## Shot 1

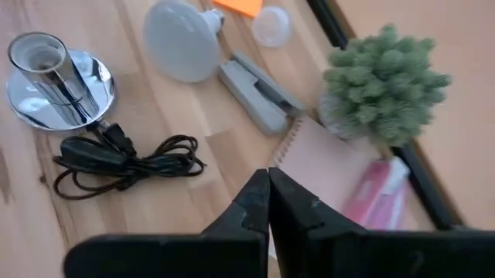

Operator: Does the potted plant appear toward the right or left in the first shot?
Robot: right
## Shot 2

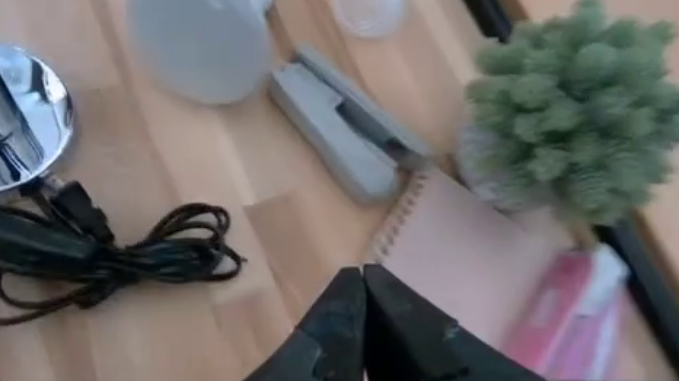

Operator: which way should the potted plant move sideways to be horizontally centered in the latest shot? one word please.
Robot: left
